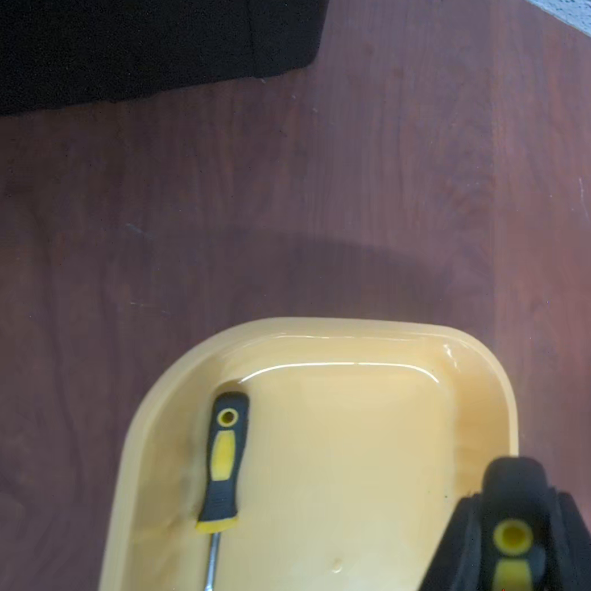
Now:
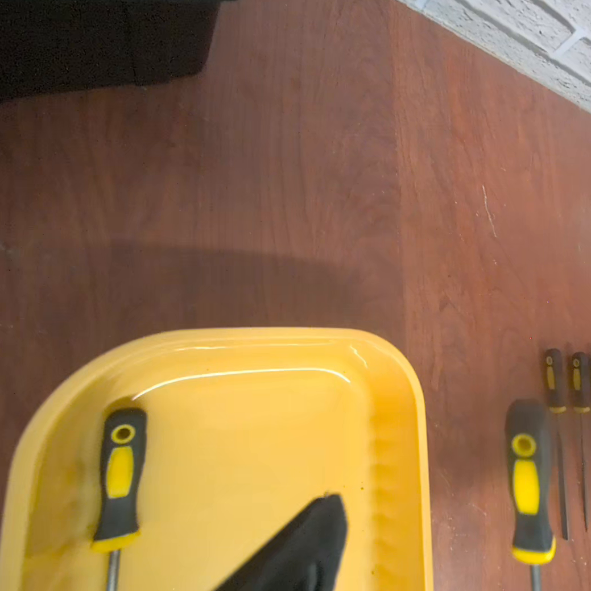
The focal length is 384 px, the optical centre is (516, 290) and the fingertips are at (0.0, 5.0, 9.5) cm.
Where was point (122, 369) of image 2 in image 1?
[231, 352]
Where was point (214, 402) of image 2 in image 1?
[309, 392]
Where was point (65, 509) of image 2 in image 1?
[175, 485]
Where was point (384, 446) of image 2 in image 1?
[470, 454]
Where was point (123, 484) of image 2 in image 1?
[225, 468]
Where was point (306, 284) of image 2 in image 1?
[399, 277]
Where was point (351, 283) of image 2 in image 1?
[443, 278]
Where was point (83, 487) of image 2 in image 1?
[192, 465]
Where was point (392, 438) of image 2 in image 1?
[479, 446]
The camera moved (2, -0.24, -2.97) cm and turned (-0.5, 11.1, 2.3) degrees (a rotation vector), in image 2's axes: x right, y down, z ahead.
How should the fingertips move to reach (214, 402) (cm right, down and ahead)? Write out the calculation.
Match in image 1: (309, 392)
Lens distortion: small, but non-square pixels can throw off triangulation
Estimated depth ≈ 22.7 cm
Right of the camera ≈ -17.9 cm
Down from the camera ≈ 6.2 cm
From the fingertips = (right, down, depth) - fingertips = (-17.9, 6.2, 22.7) - (0.0, 5.0, 9.5) = (-17.9, 1.2, 13.2) cm
Between the fingers? no
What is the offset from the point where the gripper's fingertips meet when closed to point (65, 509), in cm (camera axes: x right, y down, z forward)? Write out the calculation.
Match in image 1: (175, 485)
Lens distortion: small
Without the rotation = (175, 485) rotated by (0.5, -11.1, -2.3) degrees = (25, 543)
Shift in x = 25 - 65 = -40 px
Pixels from centre = 25 - 516 = -491 px
Depth = (focal length · move right - pixels from centre · move ahead) / shift = (384 · 2 - (-491) · (-2.97)) / (-40) = (768 - 1458.27) / (-40) = -690.27 / (-40) = 17.3 cm
Right of the camera ≈ -20.5 cm
Down from the camera ≈ 9.3 cm
From the fingertips = (right, down, depth) - fingertips = (-20.5, 9.3, 17.3) - (0.0, 5.0, 9.5) = (-20.5, 4.3, 7.8) cm
Between the fingers? no
